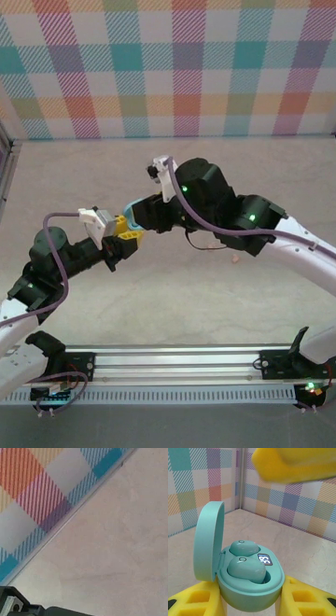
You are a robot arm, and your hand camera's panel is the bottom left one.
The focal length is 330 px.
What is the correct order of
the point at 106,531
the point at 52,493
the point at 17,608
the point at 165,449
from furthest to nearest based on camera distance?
the point at 52,493
the point at 165,449
the point at 106,531
the point at 17,608

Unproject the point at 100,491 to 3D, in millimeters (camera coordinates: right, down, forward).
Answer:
(35, -81, 678)

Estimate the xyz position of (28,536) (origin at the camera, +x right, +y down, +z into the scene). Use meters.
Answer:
(-0.119, 0.010, 0.728)

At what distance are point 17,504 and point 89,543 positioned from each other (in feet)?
0.58

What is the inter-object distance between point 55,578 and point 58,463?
24.8 cm

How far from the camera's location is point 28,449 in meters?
0.65

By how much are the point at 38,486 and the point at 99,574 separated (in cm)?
24.6

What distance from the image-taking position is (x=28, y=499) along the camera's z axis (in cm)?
69.1

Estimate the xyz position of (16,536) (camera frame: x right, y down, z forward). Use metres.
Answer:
(-0.142, 0.010, 0.708)

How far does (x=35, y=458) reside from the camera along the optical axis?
663 millimetres

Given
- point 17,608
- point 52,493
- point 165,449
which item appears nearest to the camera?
point 17,608

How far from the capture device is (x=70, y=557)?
24.04 inches

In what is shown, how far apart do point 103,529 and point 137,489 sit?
0.10m

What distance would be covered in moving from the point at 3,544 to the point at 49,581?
0.513 ft

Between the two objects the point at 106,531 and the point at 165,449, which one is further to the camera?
the point at 165,449

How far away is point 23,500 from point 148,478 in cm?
25.3

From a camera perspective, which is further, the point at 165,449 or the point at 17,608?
the point at 165,449

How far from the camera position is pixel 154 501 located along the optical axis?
0.59 m

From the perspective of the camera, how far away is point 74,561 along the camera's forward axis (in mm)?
600

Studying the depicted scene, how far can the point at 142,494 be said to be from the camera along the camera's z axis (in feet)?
2.03

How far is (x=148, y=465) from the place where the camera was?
657 mm

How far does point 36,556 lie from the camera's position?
0.66 meters
